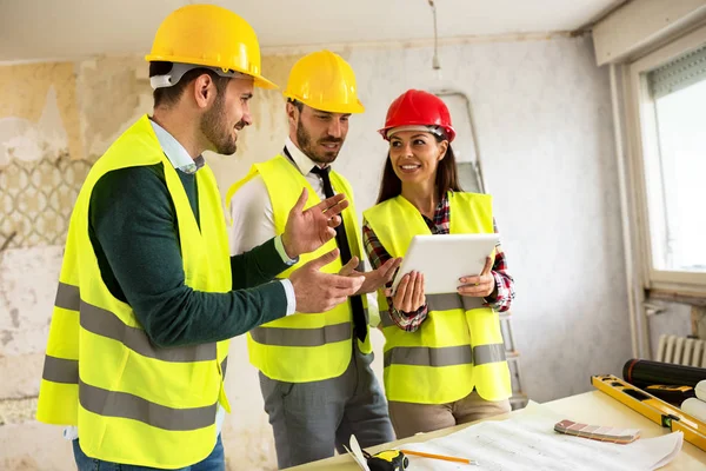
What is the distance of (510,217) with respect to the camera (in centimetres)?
408

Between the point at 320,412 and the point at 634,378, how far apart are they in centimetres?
100

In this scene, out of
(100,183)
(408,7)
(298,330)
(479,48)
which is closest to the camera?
(100,183)

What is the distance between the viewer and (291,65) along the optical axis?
3973 millimetres

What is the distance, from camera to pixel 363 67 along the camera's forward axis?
13.1 feet

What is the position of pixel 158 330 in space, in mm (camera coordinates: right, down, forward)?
(-406, 197, 1184)

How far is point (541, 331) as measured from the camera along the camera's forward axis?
4094mm

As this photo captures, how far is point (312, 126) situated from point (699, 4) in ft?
7.90

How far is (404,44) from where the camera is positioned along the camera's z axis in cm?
402

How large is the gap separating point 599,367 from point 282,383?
310 cm

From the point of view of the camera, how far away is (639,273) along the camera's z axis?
4.05 metres

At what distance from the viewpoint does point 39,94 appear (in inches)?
154

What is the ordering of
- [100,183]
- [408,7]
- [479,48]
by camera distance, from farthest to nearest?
[479,48], [408,7], [100,183]

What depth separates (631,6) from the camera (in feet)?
11.8

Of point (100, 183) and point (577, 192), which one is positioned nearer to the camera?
point (100, 183)

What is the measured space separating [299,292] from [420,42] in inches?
123

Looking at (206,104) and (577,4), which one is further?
(577,4)

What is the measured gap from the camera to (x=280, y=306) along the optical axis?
1312 millimetres

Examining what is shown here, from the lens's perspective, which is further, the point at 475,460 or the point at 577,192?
the point at 577,192

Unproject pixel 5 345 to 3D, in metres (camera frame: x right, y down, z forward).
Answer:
(-2.36, 0.75, 3.86)

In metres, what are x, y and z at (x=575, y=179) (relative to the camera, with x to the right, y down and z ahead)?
(1.63, -0.41, 4.14)

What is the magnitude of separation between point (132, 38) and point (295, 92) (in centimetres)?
208

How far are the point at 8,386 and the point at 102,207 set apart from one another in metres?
3.42
